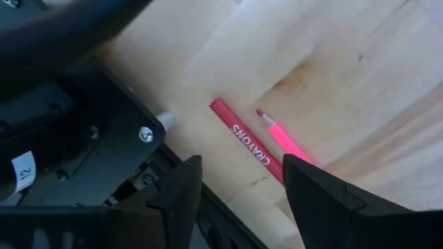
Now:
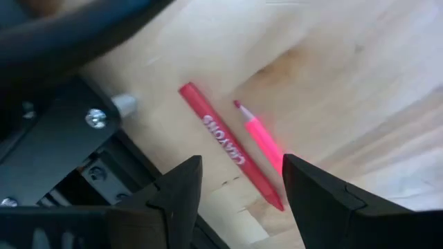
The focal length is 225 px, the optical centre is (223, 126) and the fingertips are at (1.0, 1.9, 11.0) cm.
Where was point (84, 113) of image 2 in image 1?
[137, 131]
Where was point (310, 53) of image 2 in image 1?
[318, 63]
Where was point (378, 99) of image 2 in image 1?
[383, 99]
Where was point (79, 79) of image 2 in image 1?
[132, 103]
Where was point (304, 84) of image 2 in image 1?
[315, 90]
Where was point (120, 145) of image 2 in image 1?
[164, 155]
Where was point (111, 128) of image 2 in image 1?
[157, 142]
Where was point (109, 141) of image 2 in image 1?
[155, 152]
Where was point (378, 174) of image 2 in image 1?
[390, 169]
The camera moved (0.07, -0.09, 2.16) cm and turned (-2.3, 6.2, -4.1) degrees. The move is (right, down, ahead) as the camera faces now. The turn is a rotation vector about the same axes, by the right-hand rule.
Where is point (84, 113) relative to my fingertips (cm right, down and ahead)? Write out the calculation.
Match in image 1: (137, 131)
Lens distortion: small
With the camera's turn undone = (137, 131) rotated by (2.3, -6.2, 4.1) degrees = (108, 115)
Shift in x = 108 - 84 = 24 px
Pixels from centre = 108 - 223 = -115 px
Depth = (focal length × move right - pixels from centre × move ahead) / shift = (225 × 0.07 - (-115) × 2.16) / 24 = (15.75 - (-248.4)) / 24 = 264.15 / 24 = 11.0 cm
Right of the camera = (x - centre x) × depth / focal length = (84 - 223) × 11.0 / 225 = -6.8 cm
Down from the camera = (y - centre y) × depth / focal length = (113 - 126) × 11.0 / 225 = -0.6 cm
From the fingertips = (right, down, depth) - fingertips = (-6.8, -0.6, 11.0) - (1.0, 1.9, 11.0) = (-7.8, -2.5, 0.0) cm
Between the fingers? no
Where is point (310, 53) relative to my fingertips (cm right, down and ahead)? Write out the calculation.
Match in image 1: (318, 63)
Lens distortion: small
With the camera's turn undone = (318, 63) rotated by (2.3, -6.2, 4.1) degrees = (296, 62)
Shift in x = 296 - 310 = -14 px
Pixels from centre = 296 - 223 = 73 px
Depth = (focal length × move right - pixels from centre × move ahead) / shift = (225 × 0.07 - 73 × 2.16) / (-14) = (15.75 - 157.68) / (-14) = -141.93 / (-14) = 10.1 cm
Right of the camera = (x - centre x) × depth / focal length = (310 - 223) × 10.1 / 225 = 3.9 cm
Down from the camera = (y - centre y) × depth / focal length = (53 - 126) × 10.1 / 225 = -3.3 cm
From the fingertips = (right, down, depth) - fingertips = (3.9, -3.3, 10.1) - (1.0, 1.9, 11.0) = (2.9, -5.2, -0.9) cm
Between the fingers? no
